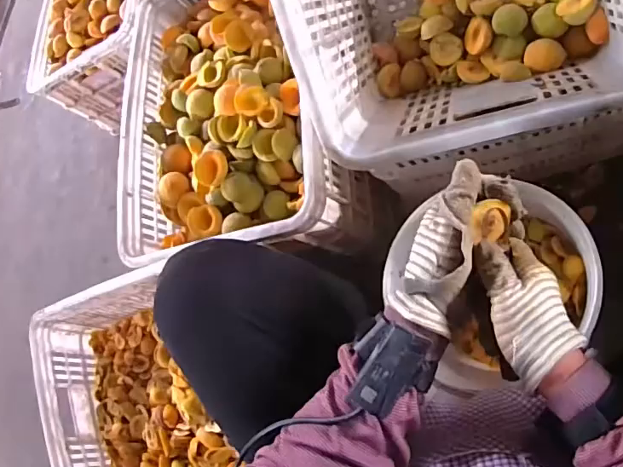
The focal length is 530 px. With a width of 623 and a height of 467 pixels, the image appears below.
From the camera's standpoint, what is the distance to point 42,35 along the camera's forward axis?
3.551ft

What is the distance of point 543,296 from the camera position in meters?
0.363

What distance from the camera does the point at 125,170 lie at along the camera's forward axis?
81.0cm

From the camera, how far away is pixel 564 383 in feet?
1.106

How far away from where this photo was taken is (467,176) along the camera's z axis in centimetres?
40.1

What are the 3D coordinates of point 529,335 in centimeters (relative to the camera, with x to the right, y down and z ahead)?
(15.3, 7.8, 35.2)

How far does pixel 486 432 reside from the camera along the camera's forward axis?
0.406m

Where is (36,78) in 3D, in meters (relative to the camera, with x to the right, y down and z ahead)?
(-0.652, -0.315, 1.048)

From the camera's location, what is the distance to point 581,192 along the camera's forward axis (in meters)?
0.723

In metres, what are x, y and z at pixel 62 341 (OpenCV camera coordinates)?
(-0.483, 0.217, 0.909)

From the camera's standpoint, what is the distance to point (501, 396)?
0.465 m

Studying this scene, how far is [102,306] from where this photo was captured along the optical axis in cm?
83.1
